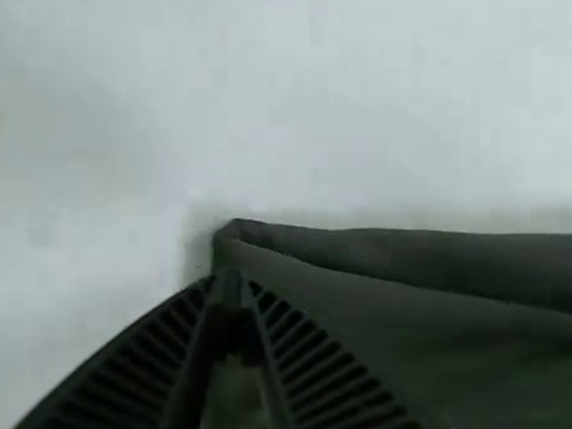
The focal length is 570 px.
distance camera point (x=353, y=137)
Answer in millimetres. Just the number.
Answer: 165
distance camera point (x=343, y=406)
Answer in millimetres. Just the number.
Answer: 89
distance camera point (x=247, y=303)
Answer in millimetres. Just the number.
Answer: 119
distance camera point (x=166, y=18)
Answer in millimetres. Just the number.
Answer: 153
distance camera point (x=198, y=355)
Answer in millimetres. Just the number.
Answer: 106
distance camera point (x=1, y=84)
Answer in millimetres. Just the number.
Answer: 153
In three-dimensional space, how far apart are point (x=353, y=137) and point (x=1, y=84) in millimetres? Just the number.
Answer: 98
